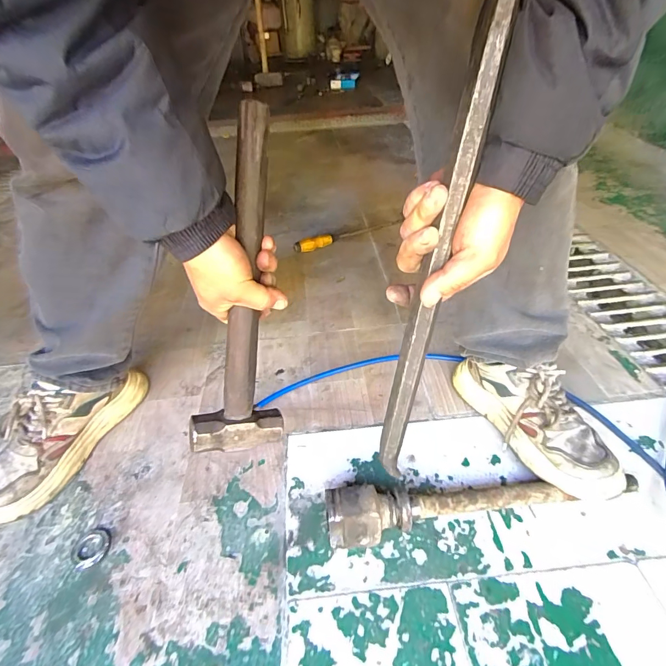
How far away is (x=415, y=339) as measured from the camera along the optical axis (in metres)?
0.39

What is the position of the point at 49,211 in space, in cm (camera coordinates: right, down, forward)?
(-33.2, -14.2, 46.1)

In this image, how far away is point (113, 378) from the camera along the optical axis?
0.64m

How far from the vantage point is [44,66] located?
25.8cm

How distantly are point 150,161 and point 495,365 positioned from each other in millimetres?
518

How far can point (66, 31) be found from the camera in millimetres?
254

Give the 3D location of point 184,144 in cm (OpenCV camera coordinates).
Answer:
(-11.9, -15.1, 31.5)

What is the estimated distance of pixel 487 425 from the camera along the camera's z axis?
0.64m

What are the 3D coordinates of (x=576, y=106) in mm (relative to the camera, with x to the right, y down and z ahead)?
(169, -157, 274)

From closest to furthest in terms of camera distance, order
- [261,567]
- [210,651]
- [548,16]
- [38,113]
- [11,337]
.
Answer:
[548,16], [38,113], [210,651], [261,567], [11,337]

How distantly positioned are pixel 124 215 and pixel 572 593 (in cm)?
62.0

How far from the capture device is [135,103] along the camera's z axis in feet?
0.94

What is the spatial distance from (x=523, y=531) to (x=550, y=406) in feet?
0.55

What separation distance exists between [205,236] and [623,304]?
1.04 meters

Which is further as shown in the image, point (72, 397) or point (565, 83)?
point (72, 397)

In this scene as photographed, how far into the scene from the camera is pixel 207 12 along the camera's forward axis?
40.1 cm

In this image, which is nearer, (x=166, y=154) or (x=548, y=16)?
(x=548, y=16)

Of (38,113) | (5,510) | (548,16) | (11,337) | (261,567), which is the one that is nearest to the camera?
(548,16)

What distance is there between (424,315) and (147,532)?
1.611 feet

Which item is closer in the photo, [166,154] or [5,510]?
[166,154]

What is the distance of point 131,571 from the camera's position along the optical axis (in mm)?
514

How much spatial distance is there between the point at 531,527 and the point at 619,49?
519 millimetres

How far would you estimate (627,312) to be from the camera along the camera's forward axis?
0.93 m
